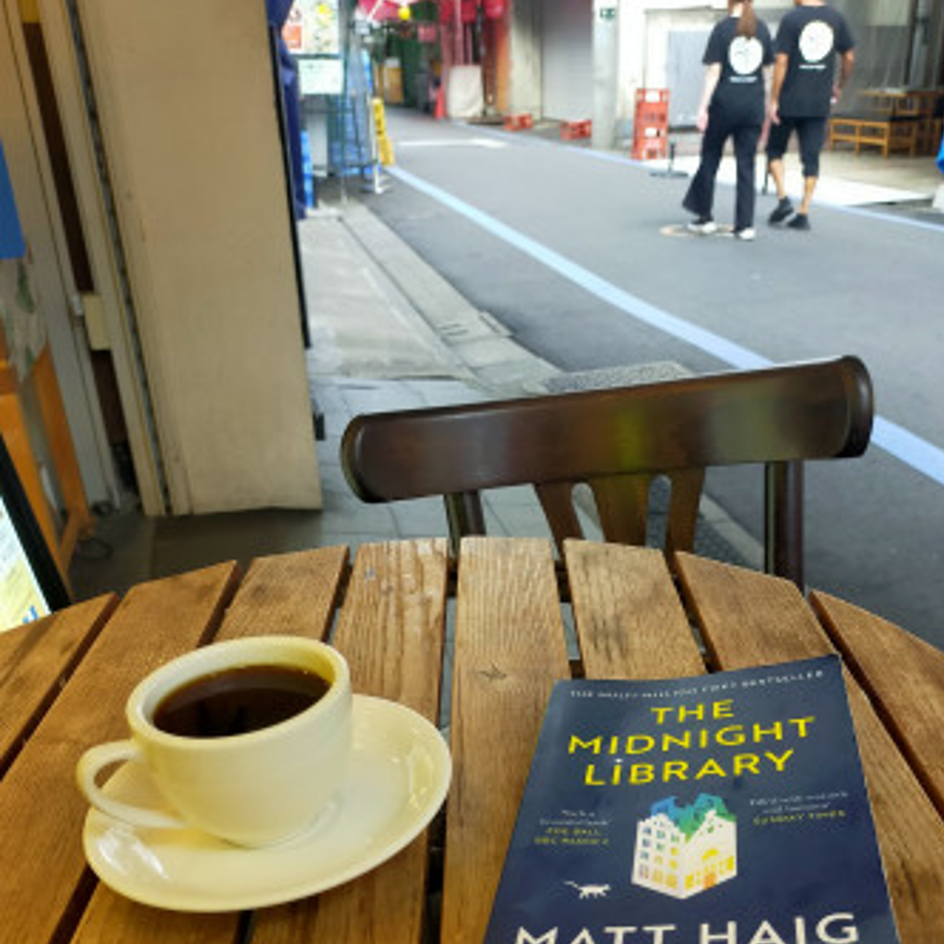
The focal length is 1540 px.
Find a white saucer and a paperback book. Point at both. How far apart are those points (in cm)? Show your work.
White saucer: pixel (299, 862), depth ≈ 59.2 cm
Paperback book: pixel (698, 882), depth ≈ 57.1 cm
Difference in the image plane ≈ 15.1 cm
Depth difference = 59.2 - 57.1 = 2.1 cm
Distance = sqrt(difference in the image plane^2 + depth difference^2) = sqrt(15.1^2 + 2.1^2) = 15.2 cm
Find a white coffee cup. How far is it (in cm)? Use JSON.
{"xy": [234, 760], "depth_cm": 54.9}
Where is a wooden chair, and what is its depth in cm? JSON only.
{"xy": [621, 450], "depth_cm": 102.0}
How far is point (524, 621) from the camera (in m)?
0.813
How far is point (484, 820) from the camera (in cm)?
63.8
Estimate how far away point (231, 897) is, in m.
0.574
